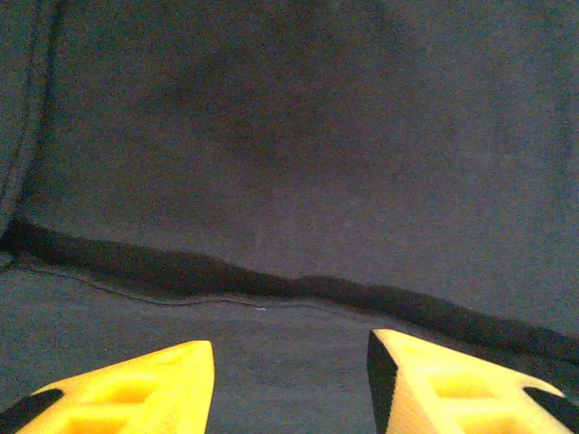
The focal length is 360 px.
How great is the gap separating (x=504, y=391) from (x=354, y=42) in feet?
0.351

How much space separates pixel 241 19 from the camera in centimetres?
11.0

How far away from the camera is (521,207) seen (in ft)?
0.512

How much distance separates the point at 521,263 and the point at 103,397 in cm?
17.9

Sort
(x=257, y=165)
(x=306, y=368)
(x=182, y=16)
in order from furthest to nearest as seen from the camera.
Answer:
(x=306, y=368) → (x=257, y=165) → (x=182, y=16)

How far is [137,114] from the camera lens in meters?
0.121

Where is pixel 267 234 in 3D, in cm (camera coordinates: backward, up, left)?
(-14.2, -0.7, 0.7)

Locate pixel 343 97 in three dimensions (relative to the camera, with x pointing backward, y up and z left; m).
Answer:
(-0.125, 0.042, -0.020)

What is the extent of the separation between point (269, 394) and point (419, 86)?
147 millimetres

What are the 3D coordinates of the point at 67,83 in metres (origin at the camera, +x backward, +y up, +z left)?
(-0.113, 0.043, 0.070)

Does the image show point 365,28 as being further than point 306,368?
No

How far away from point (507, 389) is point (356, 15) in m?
0.112

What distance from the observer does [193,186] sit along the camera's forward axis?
133mm

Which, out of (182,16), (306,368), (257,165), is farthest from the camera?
(306,368)

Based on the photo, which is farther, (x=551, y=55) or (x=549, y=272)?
(x=549, y=272)

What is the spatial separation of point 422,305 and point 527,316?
65mm

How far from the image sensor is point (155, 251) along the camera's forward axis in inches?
5.37

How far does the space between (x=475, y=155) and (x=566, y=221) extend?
64 mm

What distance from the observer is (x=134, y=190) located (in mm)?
130

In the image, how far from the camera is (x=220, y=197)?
5.36 inches

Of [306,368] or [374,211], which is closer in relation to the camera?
[374,211]

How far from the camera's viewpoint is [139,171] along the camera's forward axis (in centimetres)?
12.8

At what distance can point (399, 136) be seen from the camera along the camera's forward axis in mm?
134
